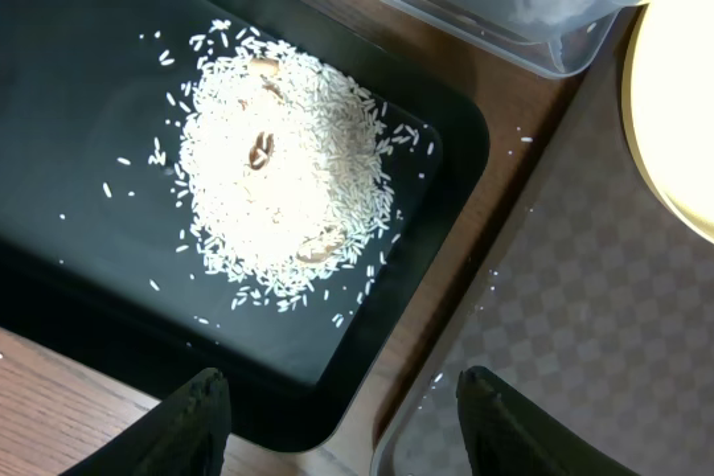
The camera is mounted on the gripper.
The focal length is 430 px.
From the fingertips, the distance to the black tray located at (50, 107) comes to twenty-one centimetres.
